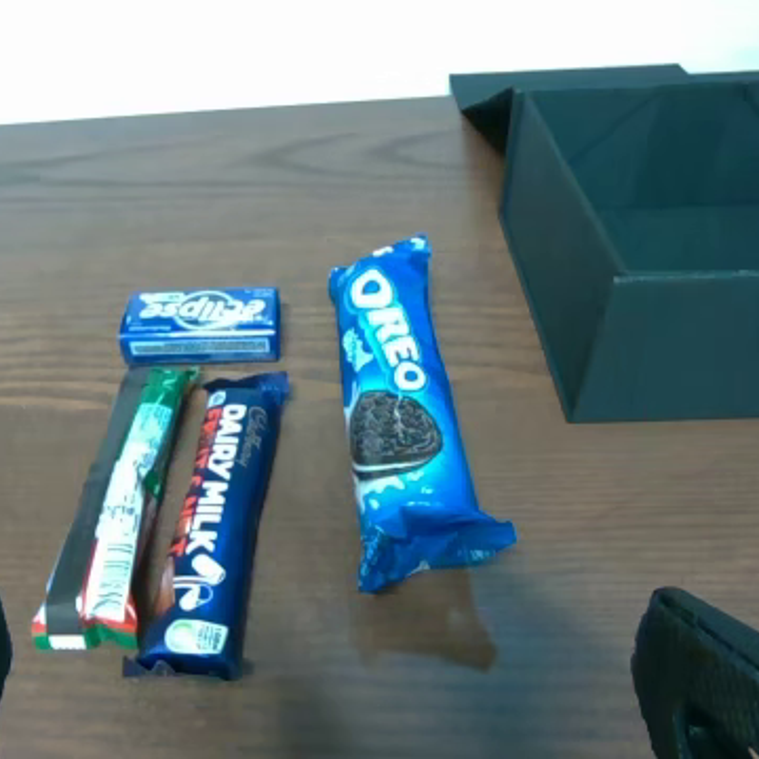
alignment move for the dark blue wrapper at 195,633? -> Correction is 3.9 centimetres to the left and 10.1 centimetres down.
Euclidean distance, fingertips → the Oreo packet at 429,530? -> Close to 14.2 centimetres.
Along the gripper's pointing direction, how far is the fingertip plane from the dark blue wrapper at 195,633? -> 9.4 centimetres forward.
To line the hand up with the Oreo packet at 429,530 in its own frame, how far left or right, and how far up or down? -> Aligning the claw with the Oreo packet at 429,530 in the gripper's frame takes 3.9 centimetres to the right and 7.4 centimetres down.
